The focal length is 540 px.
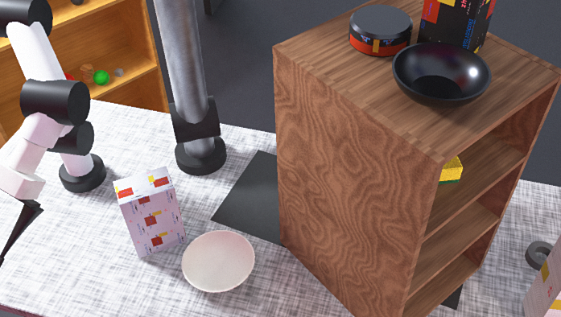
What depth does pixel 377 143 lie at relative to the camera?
2.145ft

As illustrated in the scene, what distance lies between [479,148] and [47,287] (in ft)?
2.630

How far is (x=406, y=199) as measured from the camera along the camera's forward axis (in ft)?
2.171

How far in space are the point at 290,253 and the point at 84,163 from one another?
474mm

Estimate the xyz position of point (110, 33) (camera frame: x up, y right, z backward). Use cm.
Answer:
(48.1, -65.3, -209.0)

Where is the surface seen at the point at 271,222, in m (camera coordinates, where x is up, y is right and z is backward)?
(-0.131, -0.018, -1.106)

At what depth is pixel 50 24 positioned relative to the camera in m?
0.942

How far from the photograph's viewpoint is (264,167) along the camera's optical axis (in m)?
1.213

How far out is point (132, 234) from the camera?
100.1 centimetres

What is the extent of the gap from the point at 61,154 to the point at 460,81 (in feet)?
2.669

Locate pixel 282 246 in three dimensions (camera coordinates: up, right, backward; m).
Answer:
(-0.173, 0.003, -1.065)

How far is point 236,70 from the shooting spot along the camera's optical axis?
101.36 inches

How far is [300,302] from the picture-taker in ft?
3.211

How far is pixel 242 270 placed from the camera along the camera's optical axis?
3.344 feet

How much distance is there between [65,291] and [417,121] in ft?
2.400

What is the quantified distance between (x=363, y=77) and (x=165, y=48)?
0.422 metres

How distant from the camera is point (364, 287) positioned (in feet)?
2.857

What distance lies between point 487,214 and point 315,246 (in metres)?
0.296
